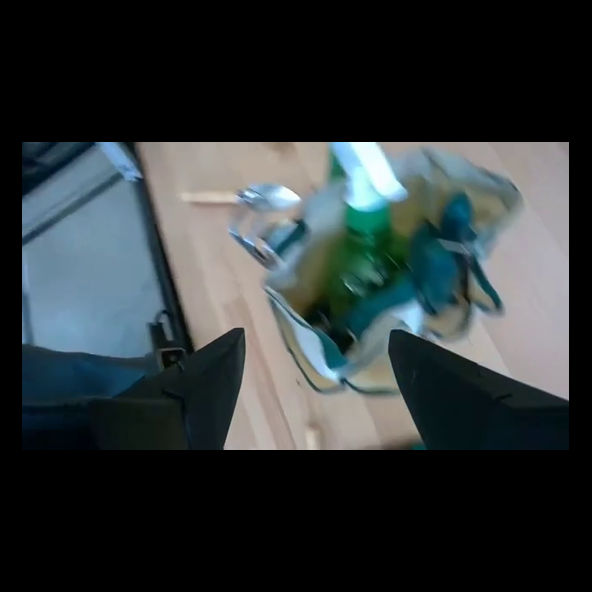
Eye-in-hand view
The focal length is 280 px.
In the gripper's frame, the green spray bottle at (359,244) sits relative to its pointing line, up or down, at 1.7 centimetres up.
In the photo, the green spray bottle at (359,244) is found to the right of the gripper.
